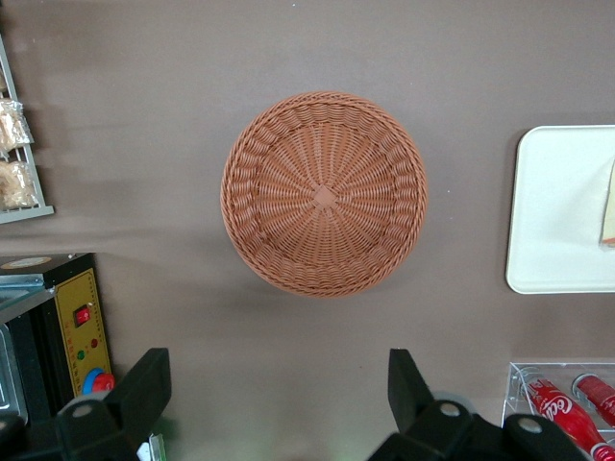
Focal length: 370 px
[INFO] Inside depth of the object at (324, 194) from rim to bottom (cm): 5
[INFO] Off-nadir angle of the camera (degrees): 11
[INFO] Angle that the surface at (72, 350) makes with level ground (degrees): 87
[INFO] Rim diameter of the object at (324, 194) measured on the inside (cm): 27
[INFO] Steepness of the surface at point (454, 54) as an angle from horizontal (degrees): 0
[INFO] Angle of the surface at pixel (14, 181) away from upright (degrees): 65
